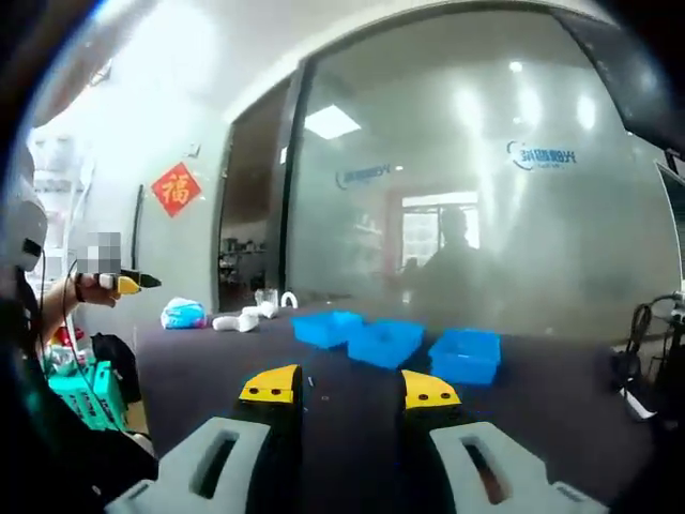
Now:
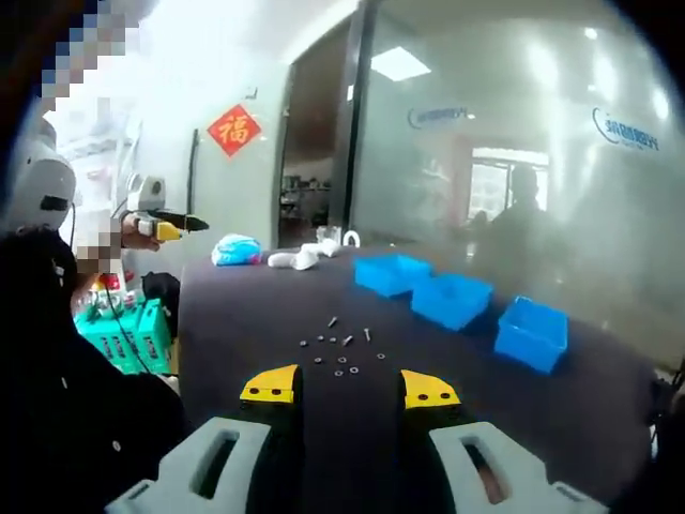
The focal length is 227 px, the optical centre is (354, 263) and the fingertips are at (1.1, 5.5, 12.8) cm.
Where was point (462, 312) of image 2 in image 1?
[398, 352]
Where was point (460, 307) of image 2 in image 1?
[396, 348]
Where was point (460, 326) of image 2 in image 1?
[397, 364]
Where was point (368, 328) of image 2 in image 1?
[311, 377]
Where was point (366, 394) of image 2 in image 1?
[328, 424]
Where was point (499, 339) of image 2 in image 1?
[434, 368]
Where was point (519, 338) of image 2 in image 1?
[453, 363]
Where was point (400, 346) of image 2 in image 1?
[342, 388]
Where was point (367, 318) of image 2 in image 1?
[309, 368]
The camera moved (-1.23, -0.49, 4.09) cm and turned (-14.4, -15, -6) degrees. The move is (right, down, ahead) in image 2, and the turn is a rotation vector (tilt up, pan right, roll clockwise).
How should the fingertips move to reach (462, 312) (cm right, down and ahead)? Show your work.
In image 1: (398, 352)
Lens distortion: too large to triangulate
Depth ≈ 33.1 cm
Right of the camera ≈ 17.4 cm
Down from the camera ≈ 7.8 cm
Offset = (right, down, depth) − fingertips = (17.4, 7.8, 33.1) − (1.1, 5.5, 12.8) = (16.3, 2.3, 20.3) cm
Between the fingers? no
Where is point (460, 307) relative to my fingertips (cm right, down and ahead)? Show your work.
In image 1: (396, 348)
Lens distortion: too large to triangulate
Depth ≈ 33.3 cm
Right of the camera ≈ 17.1 cm
Down from the camera ≈ 7.1 cm
Offset = (right, down, depth) − fingertips = (17.1, 7.1, 33.3) − (1.1, 5.5, 12.8) = (16.0, 1.6, 20.5) cm
Between the fingers? no
